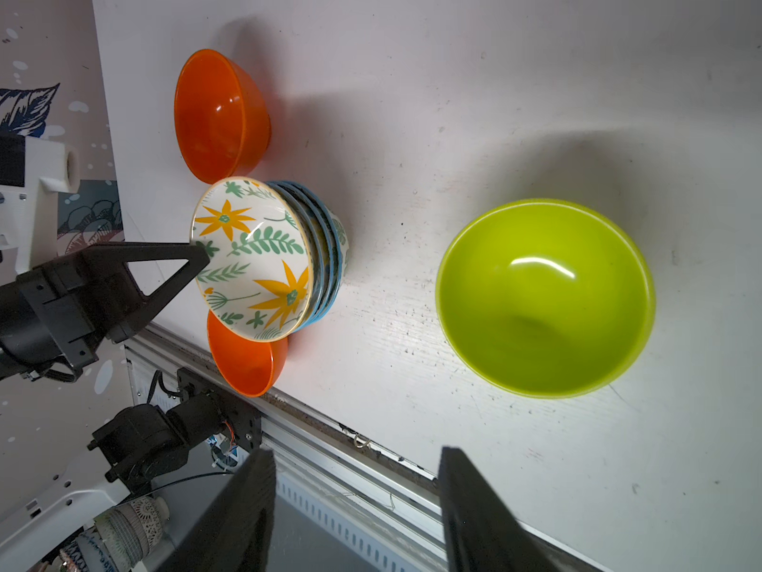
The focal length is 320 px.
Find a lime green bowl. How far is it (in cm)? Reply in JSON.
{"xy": [546, 294], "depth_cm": 22.2}
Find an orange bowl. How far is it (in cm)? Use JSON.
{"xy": [222, 122], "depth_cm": 34.4}
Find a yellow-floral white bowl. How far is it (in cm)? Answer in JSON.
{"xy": [254, 282], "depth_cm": 28.9}
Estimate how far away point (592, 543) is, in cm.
24.9
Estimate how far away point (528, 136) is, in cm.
21.8
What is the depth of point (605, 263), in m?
0.186
